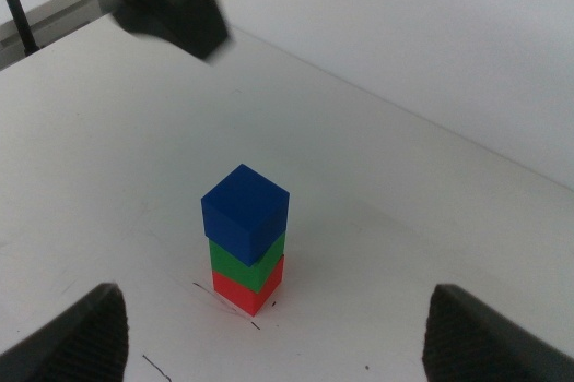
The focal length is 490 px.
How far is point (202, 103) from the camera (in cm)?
67.8
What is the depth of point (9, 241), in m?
0.528
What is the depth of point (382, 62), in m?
0.657
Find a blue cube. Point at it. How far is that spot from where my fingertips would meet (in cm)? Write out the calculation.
Where the fingertips would meet: pixel (275, 321), depth ~ 11.9 cm
Blue cube: pixel (246, 202), depth ~ 38.2 cm
Forward = object depth - fingertip depth = 38.2 - 11.9 = 26.3 cm
Right of the fingertips ~ -0.6 cm
Down from the fingertips ~ -2.1 cm
Straight-line distance = sqrt(forward**2 + right**2 + down**2) = sqrt(26.3**2 + (-0.6)**2 + (-2.1)**2) = 26.4 cm
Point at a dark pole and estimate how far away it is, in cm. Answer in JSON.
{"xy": [27, 42], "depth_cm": 81.6}
